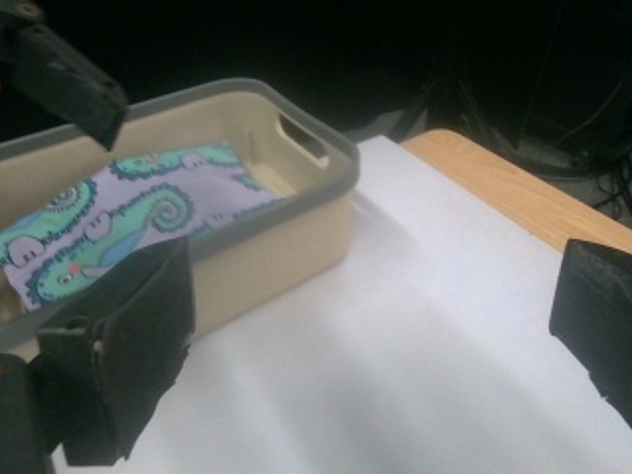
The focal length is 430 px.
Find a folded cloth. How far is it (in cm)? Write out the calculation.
Location: (123, 222)
Edge pixels: (3, 268), (237, 163)
Span in pixels = √((237 − 3)² + (268 − 163)²) = 256 px
Physical span ≈ 19.0 cm
Depth = focal length × physical span / span in pixels = 430 × 19.0 / 256 = 31.9 cm
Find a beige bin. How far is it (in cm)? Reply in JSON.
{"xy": [307, 232], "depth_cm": 29.0}
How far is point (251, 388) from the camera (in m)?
0.267
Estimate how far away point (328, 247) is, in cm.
31.6
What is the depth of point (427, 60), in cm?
138.3
